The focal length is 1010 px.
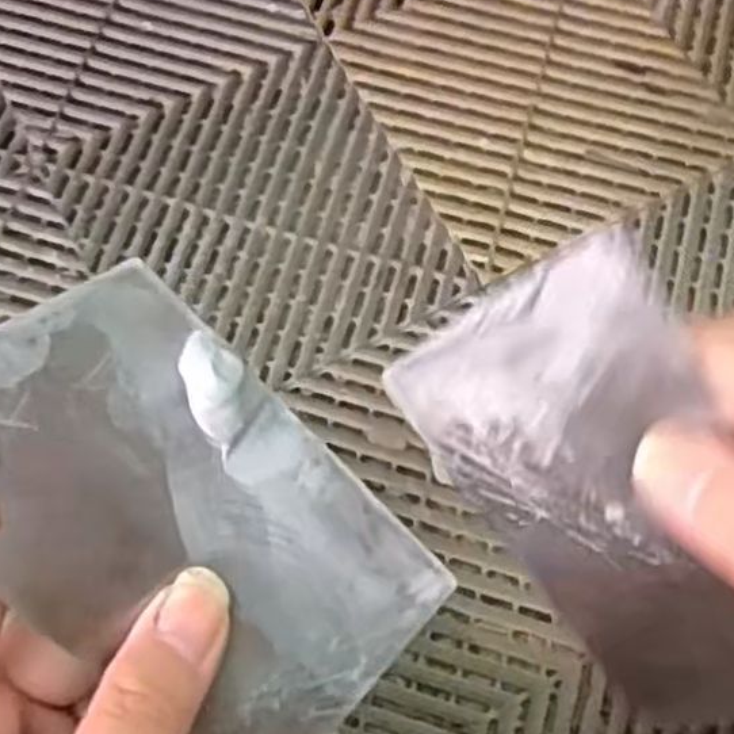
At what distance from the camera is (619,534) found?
0.259m

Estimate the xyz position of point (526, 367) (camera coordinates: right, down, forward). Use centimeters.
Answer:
(3.7, 0.0, 23.9)

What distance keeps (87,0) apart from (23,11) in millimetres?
42

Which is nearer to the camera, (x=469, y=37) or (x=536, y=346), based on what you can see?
(x=536, y=346)

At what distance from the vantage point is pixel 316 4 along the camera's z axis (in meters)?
0.659

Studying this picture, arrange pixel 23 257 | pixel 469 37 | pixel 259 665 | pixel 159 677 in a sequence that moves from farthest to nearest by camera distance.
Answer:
pixel 469 37 > pixel 23 257 > pixel 259 665 > pixel 159 677

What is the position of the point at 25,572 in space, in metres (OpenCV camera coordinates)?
(-0.077, 0.046, 0.226)

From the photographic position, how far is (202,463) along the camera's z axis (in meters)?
0.237

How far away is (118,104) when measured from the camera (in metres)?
0.629

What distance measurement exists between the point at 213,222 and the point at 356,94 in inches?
5.03

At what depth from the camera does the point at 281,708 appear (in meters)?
0.247

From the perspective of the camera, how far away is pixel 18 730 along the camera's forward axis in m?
0.233

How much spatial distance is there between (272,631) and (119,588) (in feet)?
0.125

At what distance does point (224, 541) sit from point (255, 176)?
41.5 centimetres

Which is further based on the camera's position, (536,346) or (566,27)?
(566,27)

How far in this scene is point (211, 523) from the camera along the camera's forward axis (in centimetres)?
23.9

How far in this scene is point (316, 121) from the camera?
635mm

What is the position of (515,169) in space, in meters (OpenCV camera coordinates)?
(0.093, -0.123, 0.632)

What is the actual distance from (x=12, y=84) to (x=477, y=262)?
1.030 ft

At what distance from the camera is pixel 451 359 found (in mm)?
245

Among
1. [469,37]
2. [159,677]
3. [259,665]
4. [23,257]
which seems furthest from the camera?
[469,37]

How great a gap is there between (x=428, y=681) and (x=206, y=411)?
355mm

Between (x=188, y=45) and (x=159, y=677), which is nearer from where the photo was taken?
(x=159, y=677)
